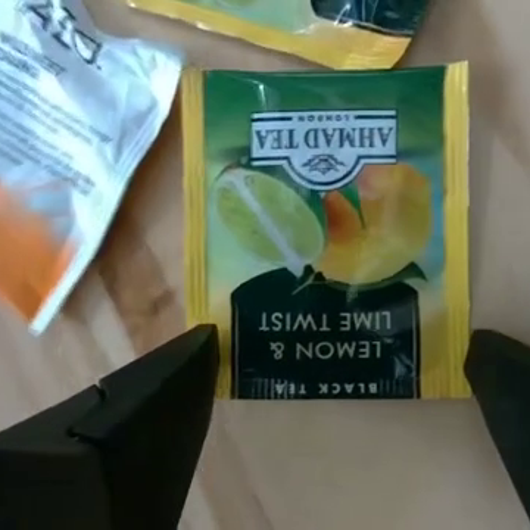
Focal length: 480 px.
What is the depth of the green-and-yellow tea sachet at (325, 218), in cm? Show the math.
True size ≈ 6.5 cm
Endpoints: (325, 72), (327, 397)
Size in the image = sqrt((327 - 325)^2 + (397 - 72)^2) = 325 px
Depth = focal length * true size / size in the image = 480 * 6.5 / 325 = 9.6 cm
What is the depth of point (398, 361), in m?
0.094
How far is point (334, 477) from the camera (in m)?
0.097
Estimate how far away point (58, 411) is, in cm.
6.4
